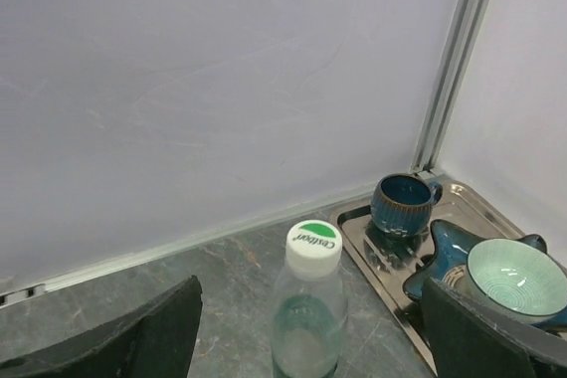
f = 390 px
To avoid the dark blue cup, the gripper should sidestep left.
Which way the dark blue cup moves to reach the pale green bowl at (x=517, y=280), left or right in the image: right.
The bottle is the target; the vertical direction the blue star-shaped dish at (x=448, y=250) needs to travel in the image is down.
Relative to the dark blue cup, the bottle in camera depth is closer.
Left/right direction to push the pale green bowl at (x=517, y=280) to the bottle: left.
